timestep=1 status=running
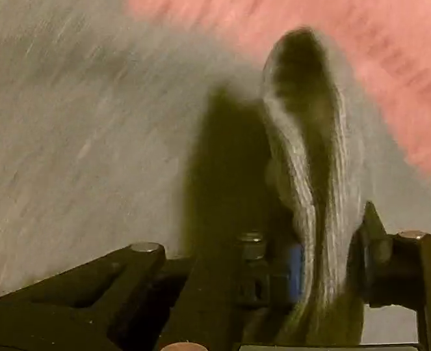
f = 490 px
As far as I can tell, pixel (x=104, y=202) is 0.161m from the camera.
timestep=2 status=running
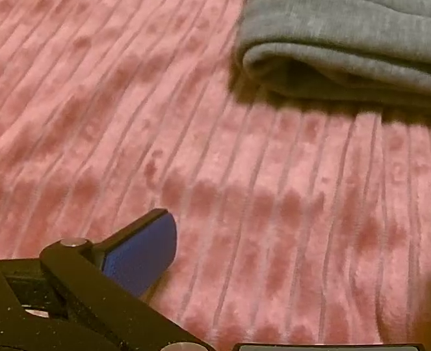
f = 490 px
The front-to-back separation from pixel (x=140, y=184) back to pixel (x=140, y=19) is 0.059m.
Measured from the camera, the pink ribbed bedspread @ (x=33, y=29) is 0.266m away.
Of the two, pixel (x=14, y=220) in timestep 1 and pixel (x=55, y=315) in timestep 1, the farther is pixel (x=14, y=220) in timestep 1.
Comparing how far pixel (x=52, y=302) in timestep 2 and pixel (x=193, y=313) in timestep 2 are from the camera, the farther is pixel (x=193, y=313) in timestep 2.
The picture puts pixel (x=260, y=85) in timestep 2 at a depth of 0.250m.
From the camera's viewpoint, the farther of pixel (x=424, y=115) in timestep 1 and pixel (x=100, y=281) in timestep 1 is pixel (x=424, y=115) in timestep 1.
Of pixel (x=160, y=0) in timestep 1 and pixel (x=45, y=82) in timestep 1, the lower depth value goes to pixel (x=45, y=82) in timestep 1.
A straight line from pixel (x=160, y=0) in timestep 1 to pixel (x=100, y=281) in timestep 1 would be 0.190m long.
